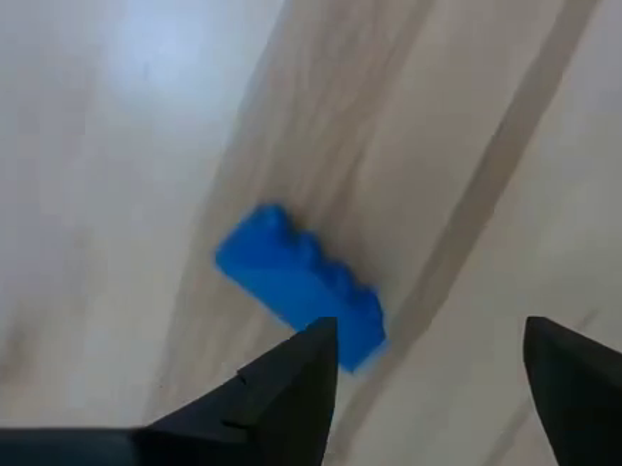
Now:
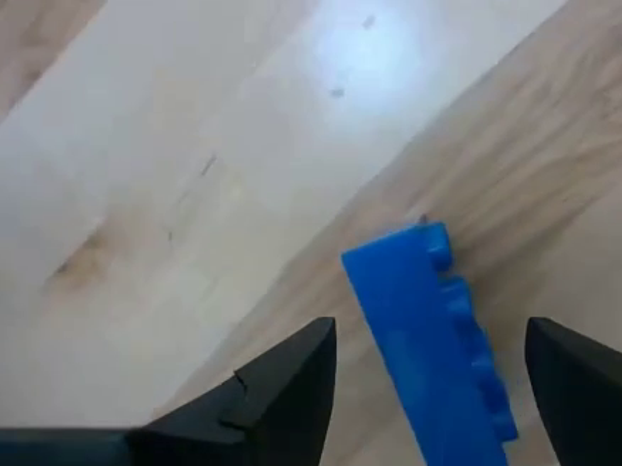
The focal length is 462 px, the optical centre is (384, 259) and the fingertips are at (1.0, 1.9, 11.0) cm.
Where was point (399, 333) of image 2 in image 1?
[283, 295]
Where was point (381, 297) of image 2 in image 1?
[259, 277]
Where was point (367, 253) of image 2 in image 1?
[232, 249]
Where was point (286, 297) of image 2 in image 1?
[192, 305]
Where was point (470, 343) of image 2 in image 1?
[329, 277]
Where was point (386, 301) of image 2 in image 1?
[264, 278]
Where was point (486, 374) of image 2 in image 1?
[348, 288]
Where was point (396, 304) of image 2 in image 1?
[273, 277]
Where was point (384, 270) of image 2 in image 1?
[251, 257]
